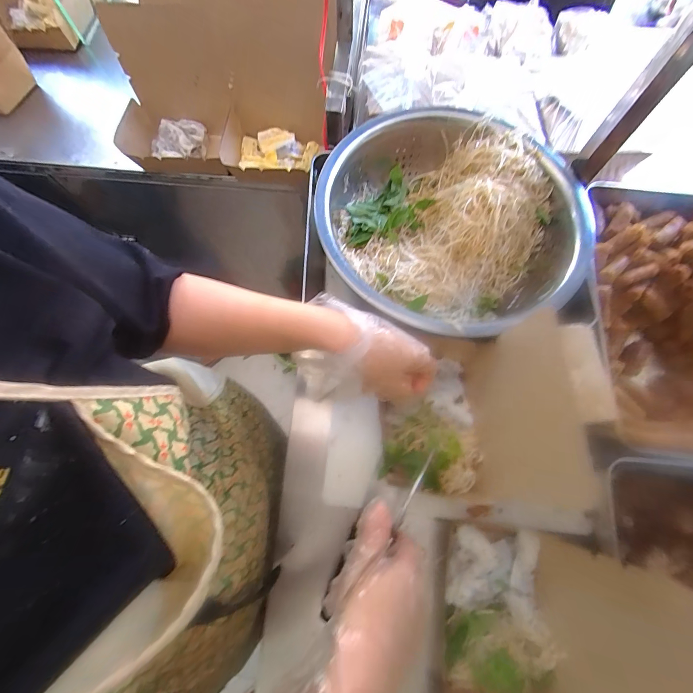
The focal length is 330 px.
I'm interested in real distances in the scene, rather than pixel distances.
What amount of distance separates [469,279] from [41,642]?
521 millimetres

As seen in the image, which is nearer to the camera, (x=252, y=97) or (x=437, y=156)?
(x=437, y=156)

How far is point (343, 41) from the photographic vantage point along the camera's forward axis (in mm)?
530

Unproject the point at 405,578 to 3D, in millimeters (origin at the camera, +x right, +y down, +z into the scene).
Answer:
(48, 188, 265)

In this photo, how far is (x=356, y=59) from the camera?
64.8 cm

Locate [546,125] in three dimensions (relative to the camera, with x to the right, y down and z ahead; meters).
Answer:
(0.359, -0.397, 0.586)

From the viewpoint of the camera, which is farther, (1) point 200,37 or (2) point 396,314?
(1) point 200,37

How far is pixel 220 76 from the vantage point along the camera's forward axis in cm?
58.6

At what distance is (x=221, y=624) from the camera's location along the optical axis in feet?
0.939

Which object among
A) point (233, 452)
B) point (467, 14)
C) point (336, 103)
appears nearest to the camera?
point (233, 452)

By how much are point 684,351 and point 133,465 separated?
0.685m

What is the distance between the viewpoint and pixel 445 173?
0.538 m

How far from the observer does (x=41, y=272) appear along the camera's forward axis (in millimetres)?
189

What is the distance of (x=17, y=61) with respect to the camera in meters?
0.639

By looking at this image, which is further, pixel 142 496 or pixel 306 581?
pixel 306 581

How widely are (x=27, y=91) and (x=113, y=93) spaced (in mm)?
478

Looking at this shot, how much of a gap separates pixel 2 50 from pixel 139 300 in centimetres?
75.1

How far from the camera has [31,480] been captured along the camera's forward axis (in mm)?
159

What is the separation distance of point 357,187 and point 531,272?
308mm

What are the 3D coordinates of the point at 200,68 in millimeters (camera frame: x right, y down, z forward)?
(-256, -488, 574)

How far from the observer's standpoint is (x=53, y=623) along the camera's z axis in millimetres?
148

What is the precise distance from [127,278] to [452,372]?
395mm

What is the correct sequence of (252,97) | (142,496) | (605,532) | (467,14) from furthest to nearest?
(467,14), (252,97), (605,532), (142,496)
